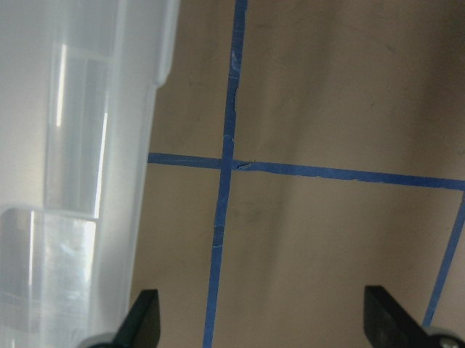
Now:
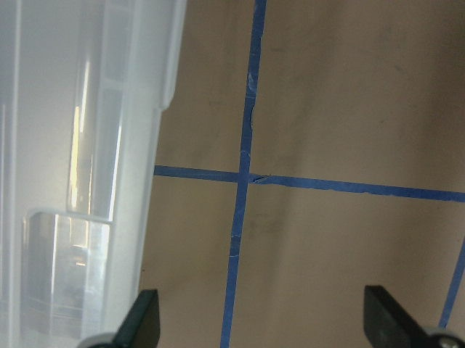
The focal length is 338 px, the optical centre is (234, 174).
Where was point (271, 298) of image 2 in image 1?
[256, 289]
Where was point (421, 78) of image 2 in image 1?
[413, 59]
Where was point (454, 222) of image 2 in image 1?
[443, 209]
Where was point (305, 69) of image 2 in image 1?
[292, 48]
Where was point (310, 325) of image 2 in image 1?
[296, 315]
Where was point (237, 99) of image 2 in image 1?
[220, 80]
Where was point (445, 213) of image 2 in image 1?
[435, 201]
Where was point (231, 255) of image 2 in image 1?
[214, 245]
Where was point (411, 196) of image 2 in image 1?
[401, 183]
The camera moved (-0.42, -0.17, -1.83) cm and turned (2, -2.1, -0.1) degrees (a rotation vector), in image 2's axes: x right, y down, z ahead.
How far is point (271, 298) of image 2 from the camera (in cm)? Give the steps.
Same point in image 1: (256, 289)
Lens distortion: small
Corrected for the turn = (256, 289) rotated by (-2, 2.1, 0.1) degrees = (269, 303)
Disparity in y = 303 - 298 = 5 px, too small to triangulate
Estimated depth ≈ 36.2 cm
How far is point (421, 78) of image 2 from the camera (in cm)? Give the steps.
Same point in image 1: (413, 59)
Lens distortion: small
Corrected for the turn = (413, 59) rotated by (-2, 2.1, 0.1) degrees = (427, 70)
Disparity in y = 70 - 78 = -8 px, too small to triangulate
Estimated depth ≈ 30.6 cm
